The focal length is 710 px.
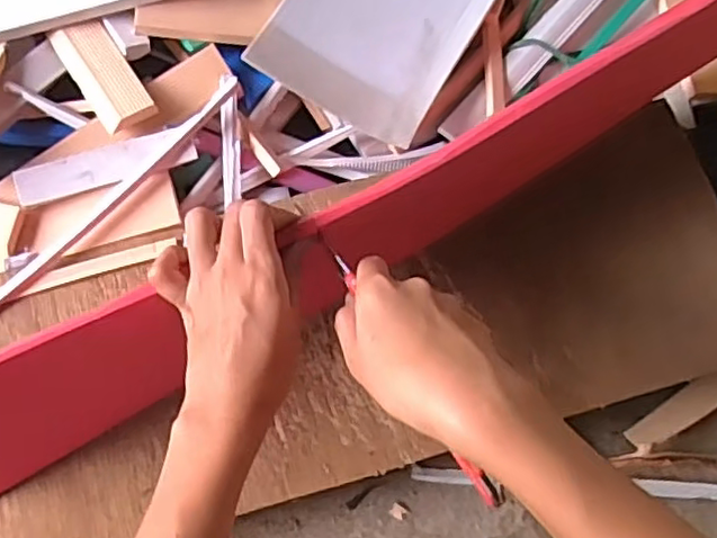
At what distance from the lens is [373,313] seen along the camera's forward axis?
1.175 ft

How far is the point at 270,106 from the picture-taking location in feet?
1.979

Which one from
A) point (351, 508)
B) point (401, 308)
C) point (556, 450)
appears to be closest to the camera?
point (556, 450)

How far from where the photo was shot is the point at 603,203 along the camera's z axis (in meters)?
0.610

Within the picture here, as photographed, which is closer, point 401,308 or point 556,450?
point 556,450

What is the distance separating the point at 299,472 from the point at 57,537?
17.8 cm

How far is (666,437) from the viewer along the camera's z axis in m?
0.611

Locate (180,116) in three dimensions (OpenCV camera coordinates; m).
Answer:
(-0.147, -0.126, 0.569)

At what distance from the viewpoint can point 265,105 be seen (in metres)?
0.601

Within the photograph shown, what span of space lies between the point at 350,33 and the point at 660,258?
31.6 centimetres

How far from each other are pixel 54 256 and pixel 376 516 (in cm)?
33.3

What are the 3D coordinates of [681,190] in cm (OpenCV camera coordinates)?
(26.3, -6.5, 60.9)

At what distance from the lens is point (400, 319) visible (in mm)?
349

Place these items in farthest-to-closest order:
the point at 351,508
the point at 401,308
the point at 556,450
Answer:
the point at 351,508
the point at 401,308
the point at 556,450

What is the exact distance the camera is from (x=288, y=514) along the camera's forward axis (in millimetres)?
582

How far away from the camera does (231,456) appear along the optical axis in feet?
1.147

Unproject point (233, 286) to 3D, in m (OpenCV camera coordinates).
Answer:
(-0.068, 0.009, 0.375)

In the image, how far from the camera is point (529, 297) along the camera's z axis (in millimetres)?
580

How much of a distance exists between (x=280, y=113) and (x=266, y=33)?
0.073 metres

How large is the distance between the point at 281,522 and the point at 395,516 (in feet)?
0.304

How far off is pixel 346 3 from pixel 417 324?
1.192 ft

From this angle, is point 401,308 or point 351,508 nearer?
point 401,308
